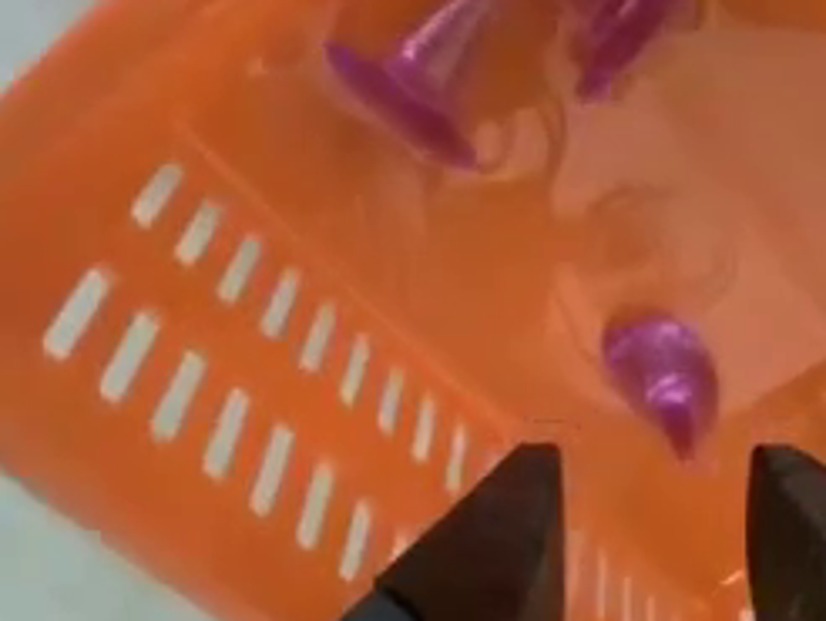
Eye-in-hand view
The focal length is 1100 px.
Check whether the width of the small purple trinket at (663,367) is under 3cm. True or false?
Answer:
True.
